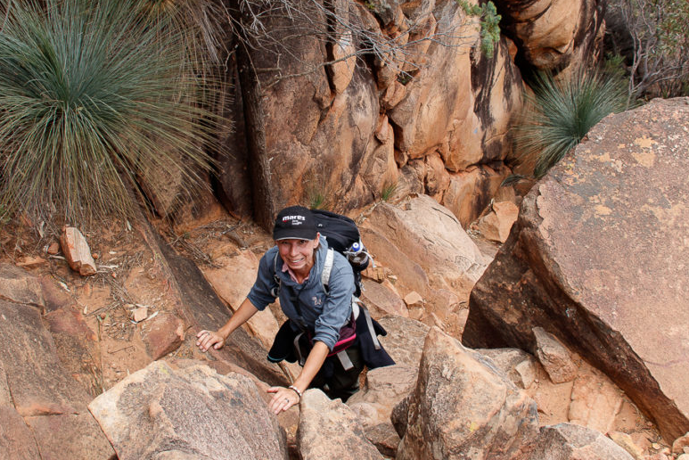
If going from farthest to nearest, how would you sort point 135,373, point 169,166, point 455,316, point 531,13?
point 531,13 → point 455,316 → point 169,166 → point 135,373

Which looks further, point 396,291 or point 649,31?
point 649,31

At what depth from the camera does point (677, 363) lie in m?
3.28

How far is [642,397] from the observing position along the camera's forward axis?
3.37 meters

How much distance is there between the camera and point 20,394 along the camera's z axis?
9.25ft

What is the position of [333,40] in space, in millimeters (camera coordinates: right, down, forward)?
(-101, -1793, 5711)

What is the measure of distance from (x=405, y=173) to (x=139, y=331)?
5086 mm

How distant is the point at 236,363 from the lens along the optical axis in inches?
152

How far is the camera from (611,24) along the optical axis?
11.5 meters

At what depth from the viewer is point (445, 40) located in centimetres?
782

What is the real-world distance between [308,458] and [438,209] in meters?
6.01

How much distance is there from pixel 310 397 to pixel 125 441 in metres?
0.89

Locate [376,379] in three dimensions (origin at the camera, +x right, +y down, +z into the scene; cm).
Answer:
(18, 84, 346)

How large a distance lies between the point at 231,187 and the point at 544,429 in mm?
3960

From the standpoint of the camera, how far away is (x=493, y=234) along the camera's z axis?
9063 millimetres

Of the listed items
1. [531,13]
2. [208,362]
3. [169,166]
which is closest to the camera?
[208,362]

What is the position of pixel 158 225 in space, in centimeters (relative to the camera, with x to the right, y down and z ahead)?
(-156, -4, 509)

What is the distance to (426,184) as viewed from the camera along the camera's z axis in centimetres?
862

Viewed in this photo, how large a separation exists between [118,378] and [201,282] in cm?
148

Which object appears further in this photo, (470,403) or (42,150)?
(42,150)

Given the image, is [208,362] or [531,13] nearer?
[208,362]

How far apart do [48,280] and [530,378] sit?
3.00 metres

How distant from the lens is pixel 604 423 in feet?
11.2
